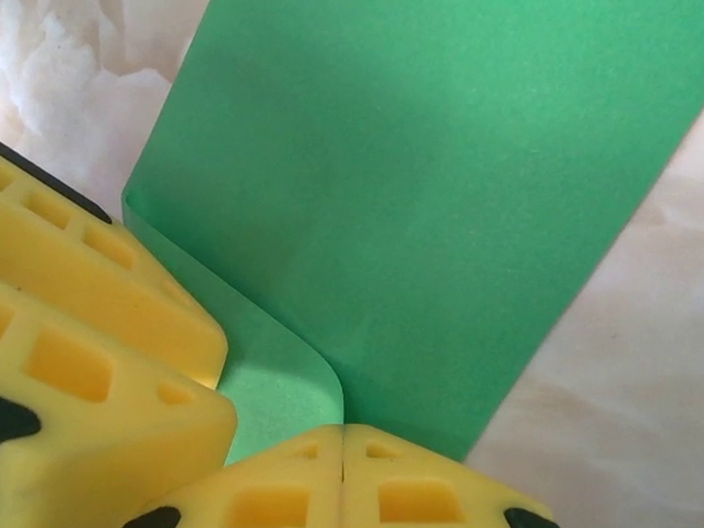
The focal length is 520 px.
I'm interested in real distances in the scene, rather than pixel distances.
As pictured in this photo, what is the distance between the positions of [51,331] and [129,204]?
0.07 meters

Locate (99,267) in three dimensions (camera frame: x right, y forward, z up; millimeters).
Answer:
(-41, 82, -1)

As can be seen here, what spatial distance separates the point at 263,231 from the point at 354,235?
0.066ft

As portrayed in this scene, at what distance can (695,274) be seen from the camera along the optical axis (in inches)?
2.87

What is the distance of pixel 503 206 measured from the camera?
84 millimetres

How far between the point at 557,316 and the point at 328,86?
0.06 metres

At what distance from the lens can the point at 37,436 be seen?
0.05 m

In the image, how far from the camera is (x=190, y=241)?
11.3 centimetres

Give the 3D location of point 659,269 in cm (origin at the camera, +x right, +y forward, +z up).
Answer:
(4.4, 7.5, -0.1)

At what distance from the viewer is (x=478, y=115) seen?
86 mm

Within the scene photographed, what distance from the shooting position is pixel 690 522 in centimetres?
7.3

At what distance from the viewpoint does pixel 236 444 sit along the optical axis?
0.330ft

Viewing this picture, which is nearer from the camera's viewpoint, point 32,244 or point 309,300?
point 32,244

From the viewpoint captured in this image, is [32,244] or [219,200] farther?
[219,200]

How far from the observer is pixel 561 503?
0.262 ft

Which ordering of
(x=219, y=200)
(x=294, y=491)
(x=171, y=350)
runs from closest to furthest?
(x=294, y=491) → (x=171, y=350) → (x=219, y=200)

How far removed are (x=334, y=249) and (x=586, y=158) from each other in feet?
0.15

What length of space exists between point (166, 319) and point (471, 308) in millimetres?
52

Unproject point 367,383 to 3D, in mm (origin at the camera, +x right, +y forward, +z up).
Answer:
(3, 93, -21)

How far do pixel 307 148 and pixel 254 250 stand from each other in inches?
0.91

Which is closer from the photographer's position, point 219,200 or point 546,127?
point 546,127

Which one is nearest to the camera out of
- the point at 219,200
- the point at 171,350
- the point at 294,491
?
the point at 294,491

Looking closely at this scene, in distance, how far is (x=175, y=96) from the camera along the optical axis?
11.6cm
